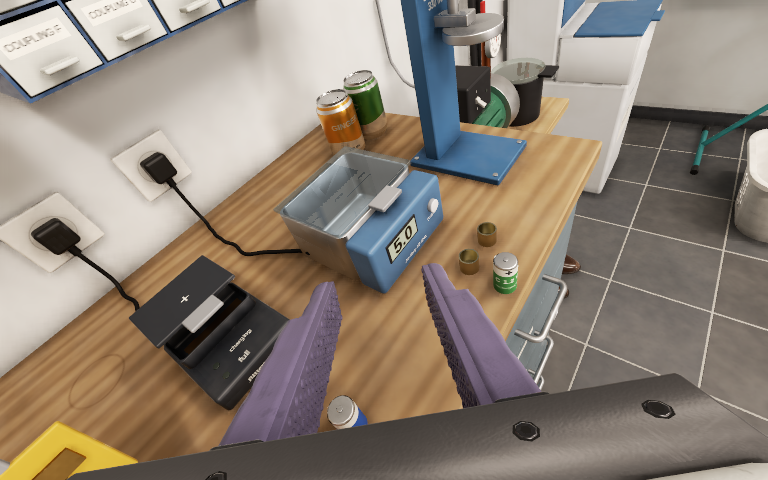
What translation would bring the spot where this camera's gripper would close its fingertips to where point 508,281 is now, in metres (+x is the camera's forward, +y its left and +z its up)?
(0.175, -0.136, -0.014)

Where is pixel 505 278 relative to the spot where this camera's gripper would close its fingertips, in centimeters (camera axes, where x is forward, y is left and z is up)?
(17.2, -13.2, -1.1)

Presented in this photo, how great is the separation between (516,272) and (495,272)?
2.1 centimetres

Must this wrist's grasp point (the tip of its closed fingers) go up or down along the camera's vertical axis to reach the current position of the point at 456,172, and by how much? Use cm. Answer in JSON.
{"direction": "up", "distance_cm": 13.7}

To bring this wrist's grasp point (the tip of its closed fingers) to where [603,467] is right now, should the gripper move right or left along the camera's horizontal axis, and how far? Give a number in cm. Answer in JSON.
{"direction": "right", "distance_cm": 3.6}

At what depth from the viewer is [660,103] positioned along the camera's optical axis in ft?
6.087

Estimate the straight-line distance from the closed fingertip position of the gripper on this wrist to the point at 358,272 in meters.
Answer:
0.228

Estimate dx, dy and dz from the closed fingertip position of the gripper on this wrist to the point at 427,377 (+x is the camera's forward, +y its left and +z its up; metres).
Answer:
(0.151, -0.046, -0.109)

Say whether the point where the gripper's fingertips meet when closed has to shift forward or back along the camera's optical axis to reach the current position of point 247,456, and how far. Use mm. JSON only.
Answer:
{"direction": "back", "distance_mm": 136}

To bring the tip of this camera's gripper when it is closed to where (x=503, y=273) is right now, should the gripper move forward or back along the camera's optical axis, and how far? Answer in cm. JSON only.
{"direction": "forward", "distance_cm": 16.7}

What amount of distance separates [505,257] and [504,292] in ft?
0.152

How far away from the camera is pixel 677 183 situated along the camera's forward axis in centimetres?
158.0

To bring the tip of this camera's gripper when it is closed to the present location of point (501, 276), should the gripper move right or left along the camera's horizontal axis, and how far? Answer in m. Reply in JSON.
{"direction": "right", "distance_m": 0.128}

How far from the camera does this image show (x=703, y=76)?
1.682 meters

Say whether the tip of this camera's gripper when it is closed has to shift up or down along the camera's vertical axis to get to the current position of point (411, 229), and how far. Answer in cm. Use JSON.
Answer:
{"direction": "up", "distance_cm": 4.3}

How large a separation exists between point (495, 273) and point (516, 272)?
0.070ft

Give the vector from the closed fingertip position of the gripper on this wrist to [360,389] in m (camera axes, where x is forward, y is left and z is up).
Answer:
(0.158, 0.023, -0.124)

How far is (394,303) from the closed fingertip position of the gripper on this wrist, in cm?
22.6

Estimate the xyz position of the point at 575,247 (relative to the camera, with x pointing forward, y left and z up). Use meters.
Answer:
(1.471, -0.799, -0.031)

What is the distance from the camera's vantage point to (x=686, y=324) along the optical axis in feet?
3.832
